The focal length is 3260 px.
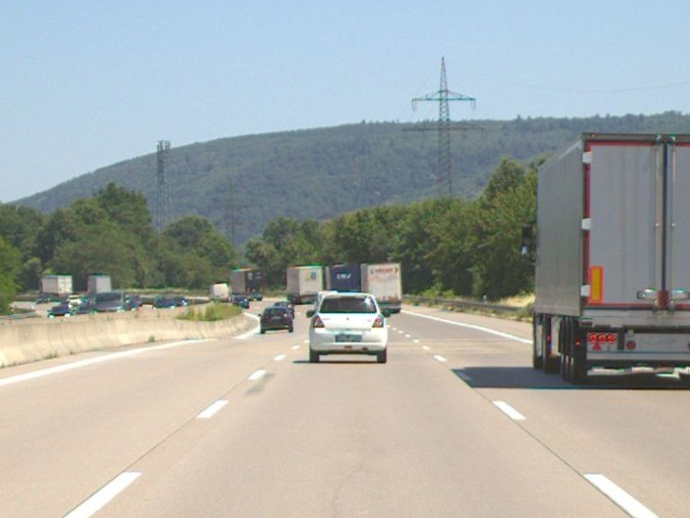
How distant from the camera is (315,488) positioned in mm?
24708

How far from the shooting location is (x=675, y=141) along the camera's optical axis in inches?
1954

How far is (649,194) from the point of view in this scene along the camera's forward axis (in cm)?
4958

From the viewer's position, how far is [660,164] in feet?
163

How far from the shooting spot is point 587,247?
163 ft

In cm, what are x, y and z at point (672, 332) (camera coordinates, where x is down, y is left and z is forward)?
(111, -500, 4971)

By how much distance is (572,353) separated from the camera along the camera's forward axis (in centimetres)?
6003

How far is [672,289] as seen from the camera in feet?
163

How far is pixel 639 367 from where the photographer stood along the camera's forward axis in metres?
49.6

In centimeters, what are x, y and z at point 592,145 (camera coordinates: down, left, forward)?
(-191, -419, 5505)

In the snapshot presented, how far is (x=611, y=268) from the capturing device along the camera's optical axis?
162ft
